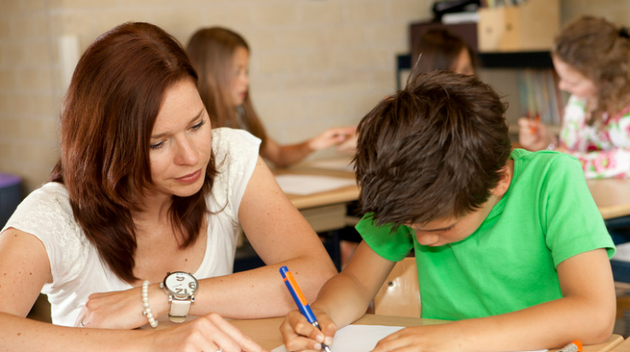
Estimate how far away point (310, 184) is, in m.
2.666
